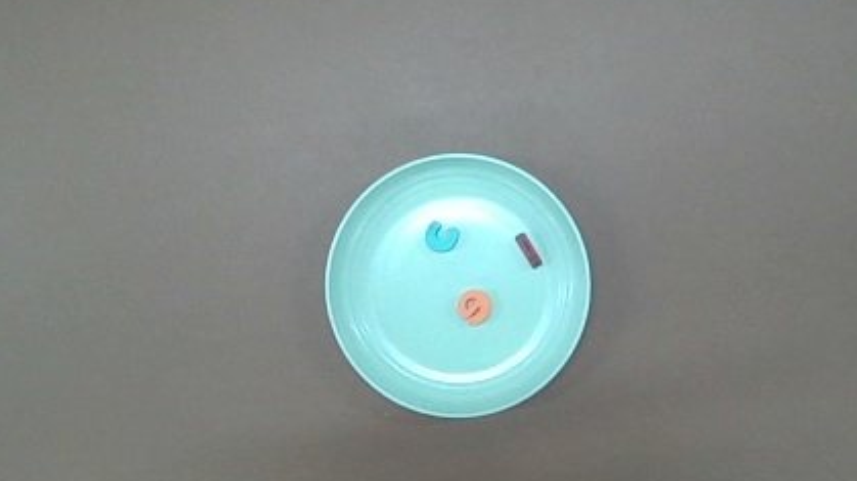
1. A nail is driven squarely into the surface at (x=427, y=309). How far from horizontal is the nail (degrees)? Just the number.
88
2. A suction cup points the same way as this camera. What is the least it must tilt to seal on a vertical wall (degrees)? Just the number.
87
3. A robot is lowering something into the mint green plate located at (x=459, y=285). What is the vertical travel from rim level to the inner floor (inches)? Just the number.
0.7
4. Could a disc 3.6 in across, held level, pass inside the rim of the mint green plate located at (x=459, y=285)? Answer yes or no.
Yes
